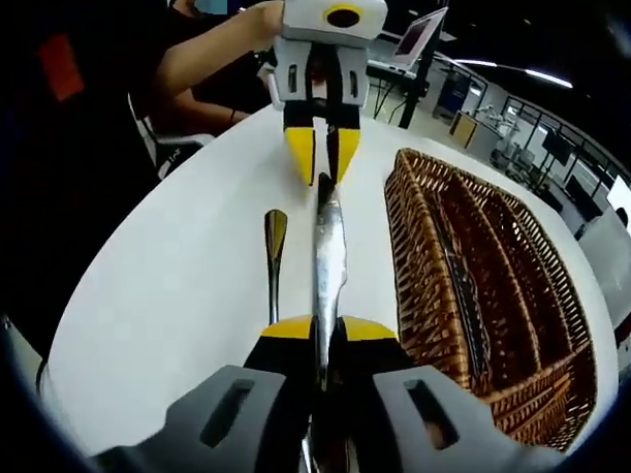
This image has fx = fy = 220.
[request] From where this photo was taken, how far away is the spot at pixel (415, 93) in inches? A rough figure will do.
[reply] 21
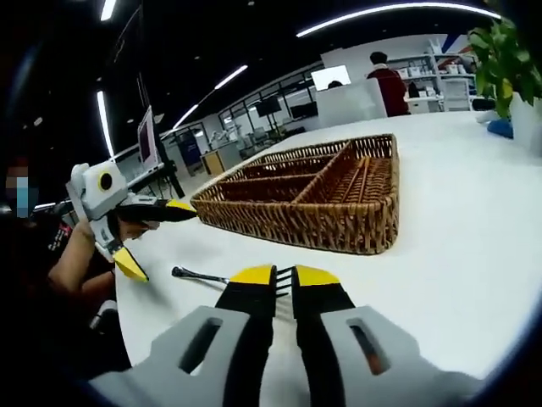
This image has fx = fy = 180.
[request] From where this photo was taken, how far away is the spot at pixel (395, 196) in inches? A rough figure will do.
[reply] 5
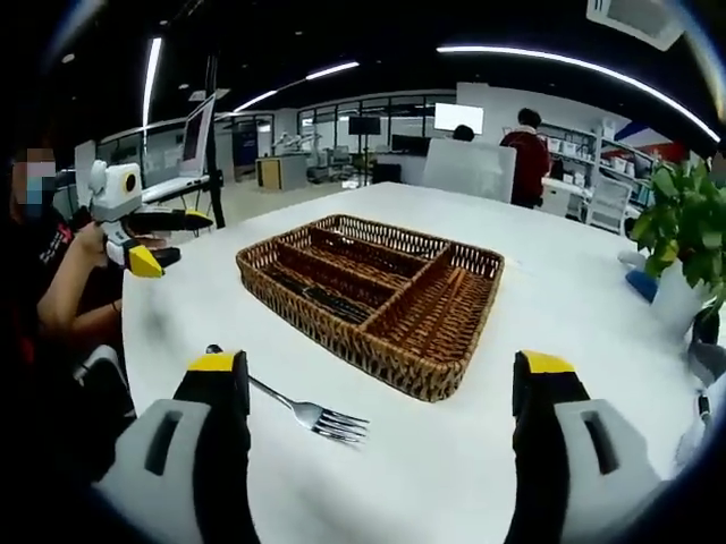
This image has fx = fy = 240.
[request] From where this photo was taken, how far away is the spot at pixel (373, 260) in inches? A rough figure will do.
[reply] 15
